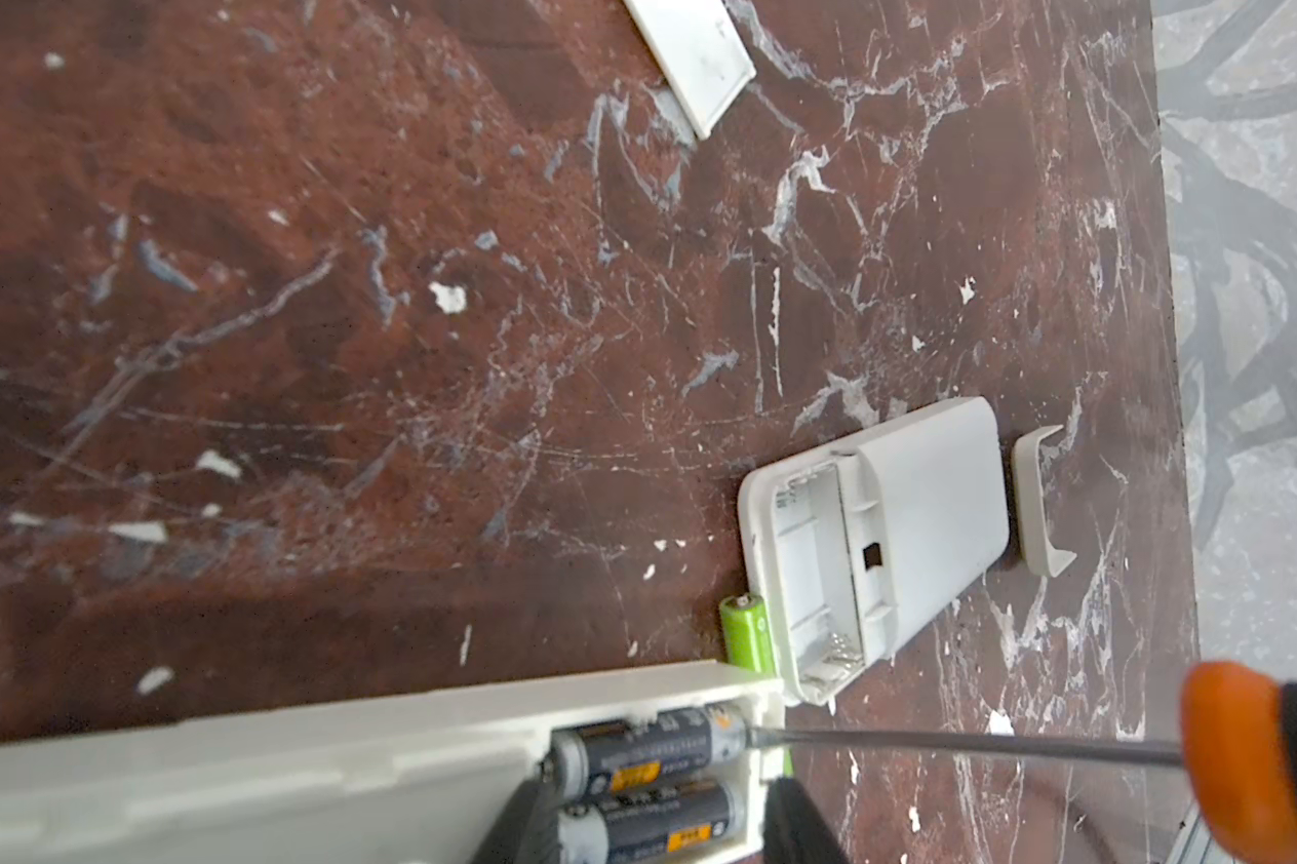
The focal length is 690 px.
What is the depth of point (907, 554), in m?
0.185
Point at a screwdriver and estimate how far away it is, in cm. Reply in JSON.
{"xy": [1240, 774], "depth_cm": 6.7}
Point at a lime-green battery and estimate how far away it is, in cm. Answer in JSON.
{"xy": [747, 640], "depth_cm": 15.4}
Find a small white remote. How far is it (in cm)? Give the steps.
Position in the image: (899, 527)
Endpoints: (846, 436), (919, 634)
Apparent size = √((919 - 846)² + (634 - 436)²) = 211 px
True size ≈ 5.4 cm
Distance = focal length × true size / apparent size = 690 × 5.4 / 211 = 17.7 cm
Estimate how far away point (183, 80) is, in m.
0.092
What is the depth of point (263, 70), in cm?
9.8
